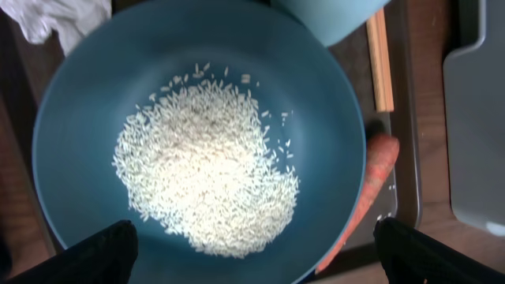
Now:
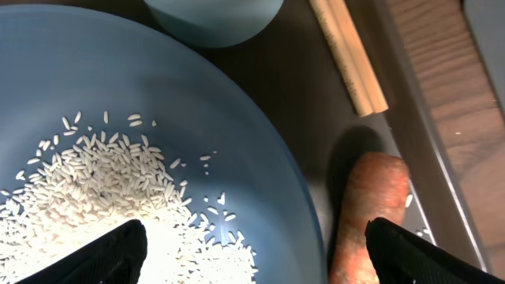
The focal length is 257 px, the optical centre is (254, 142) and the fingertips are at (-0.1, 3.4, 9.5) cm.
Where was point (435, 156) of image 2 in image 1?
[412, 145]
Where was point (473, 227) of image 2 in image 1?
[421, 188]
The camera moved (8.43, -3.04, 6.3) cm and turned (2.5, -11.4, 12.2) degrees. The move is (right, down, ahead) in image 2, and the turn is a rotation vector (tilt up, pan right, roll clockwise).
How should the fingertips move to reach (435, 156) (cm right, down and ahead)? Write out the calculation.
In image 1: (412, 145)
Lens distortion: small
Without the rotation = (412, 145) rotated by (-2.5, 11.4, -12.2) degrees = (490, 113)
Parallax in x = 490 - 435 = 55 px
Pixels from centre = 490 - 254 = 236 px
Depth = (focal length × move right - pixels from centre × move ahead) / parallax = (257 × 8.43 - 236 × 6.3) / 55 = (2166.51 - 1486.8) / 55 = 679.71 / 55 = 12.4 cm
Right of the camera ≈ 8.9 cm
Down from the camera ≈ 0.7 cm
From the fingertips = (right, down, depth) - fingertips = (8.9, 0.7, 12.4) - (-0.1, 3.4, 9.5) = (9.0, -2.7, 2.9) cm
Is that point where the fingertips would close? no
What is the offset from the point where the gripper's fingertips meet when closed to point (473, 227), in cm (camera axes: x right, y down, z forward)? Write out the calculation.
In image 1: (421, 188)
Lens distortion: small
Without the rotation = (421, 188) rotated by (-2.5, 11.4, -12.2) degrees = (516, 160)
Parallax in y = 160 - 227 = -67 px
Pixels from centre = 160 - 142 = 18 px
Depth = (focal length × move down - pixels from centre × move ahead) / parallax = (257 × (-3.04) - 18 × 6.3) / (-67) = (-781.28 - 113.4) / (-67) = -894.68 / (-67) = 13.4 cm
Right of the camera ≈ 11.6 cm
Down from the camera ≈ 4.5 cm
From the fingertips = (right, down, depth) - fingertips = (11.6, 4.5, 13.4) - (-0.1, 3.4, 9.5) = (11.7, 1.1, 3.9) cm
Is that point where the fingertips would close? no
